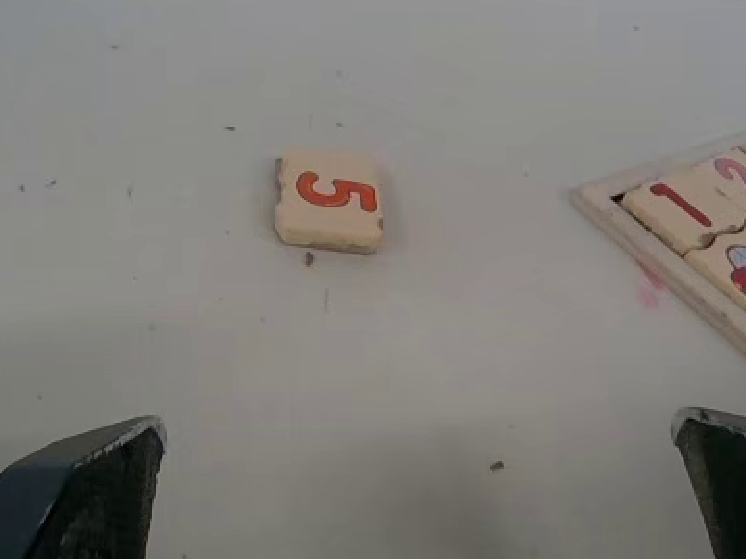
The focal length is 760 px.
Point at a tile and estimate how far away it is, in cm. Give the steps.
Position in the image: (327, 208)
Opposite edges: (280, 198), (380, 202)
Apparent size = √((380 - 280)² + (202 - 198)²) = 100 px
True size ≈ 2.6 cm
Depth = focal length · true size / apparent size = 760 · 2.6 / 100 = 19.8 cm
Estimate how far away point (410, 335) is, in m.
0.17
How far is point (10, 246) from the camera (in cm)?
16.3
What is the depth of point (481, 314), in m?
0.18
